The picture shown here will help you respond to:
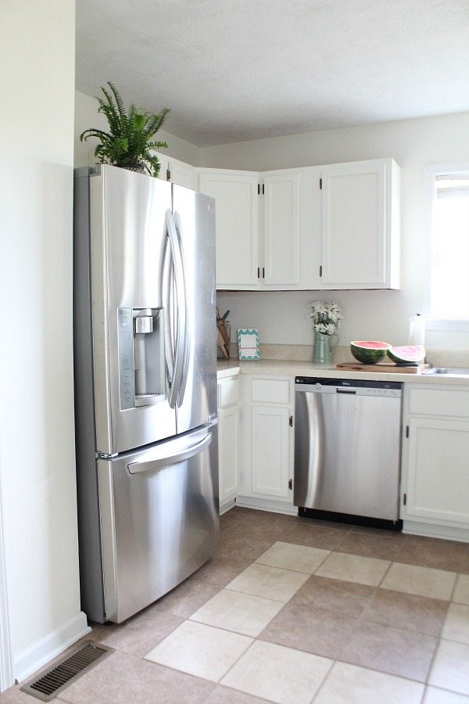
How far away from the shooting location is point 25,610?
2086mm

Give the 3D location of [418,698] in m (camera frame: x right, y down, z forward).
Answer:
(0.59, 1.11, 1.94)

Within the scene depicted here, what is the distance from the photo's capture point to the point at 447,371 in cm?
369

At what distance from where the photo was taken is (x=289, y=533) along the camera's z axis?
3385mm

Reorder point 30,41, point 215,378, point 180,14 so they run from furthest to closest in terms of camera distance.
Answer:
1. point 215,378
2. point 180,14
3. point 30,41

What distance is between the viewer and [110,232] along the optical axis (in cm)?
221

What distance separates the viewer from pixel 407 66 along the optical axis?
300 centimetres

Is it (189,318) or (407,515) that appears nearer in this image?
(189,318)

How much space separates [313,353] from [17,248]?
239 centimetres

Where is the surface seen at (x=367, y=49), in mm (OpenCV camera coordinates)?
(620, -1406, 2811)

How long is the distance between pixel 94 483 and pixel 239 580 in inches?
37.0

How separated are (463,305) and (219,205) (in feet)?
5.48

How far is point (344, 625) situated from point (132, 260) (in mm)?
1657

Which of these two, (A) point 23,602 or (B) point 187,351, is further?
(B) point 187,351

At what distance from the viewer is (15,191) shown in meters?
2.00

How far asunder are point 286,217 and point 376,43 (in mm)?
1304

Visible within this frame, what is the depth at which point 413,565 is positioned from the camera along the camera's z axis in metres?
2.96

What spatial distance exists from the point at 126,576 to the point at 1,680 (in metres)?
0.54

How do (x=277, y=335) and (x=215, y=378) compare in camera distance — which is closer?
(x=215, y=378)

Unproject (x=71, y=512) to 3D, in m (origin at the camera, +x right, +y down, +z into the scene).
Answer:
(-0.61, 0.60, 2.27)

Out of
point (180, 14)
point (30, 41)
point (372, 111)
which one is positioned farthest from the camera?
point (372, 111)

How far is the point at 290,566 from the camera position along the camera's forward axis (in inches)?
116

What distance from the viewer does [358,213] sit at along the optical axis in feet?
12.1
